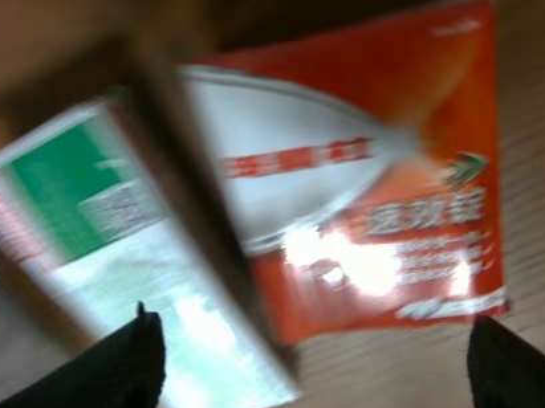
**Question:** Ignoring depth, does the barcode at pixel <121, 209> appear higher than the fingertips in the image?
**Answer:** yes

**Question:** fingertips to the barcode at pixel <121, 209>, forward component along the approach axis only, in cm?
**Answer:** 3.3

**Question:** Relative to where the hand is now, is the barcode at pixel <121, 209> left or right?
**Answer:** left

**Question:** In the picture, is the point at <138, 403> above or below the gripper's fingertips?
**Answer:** below

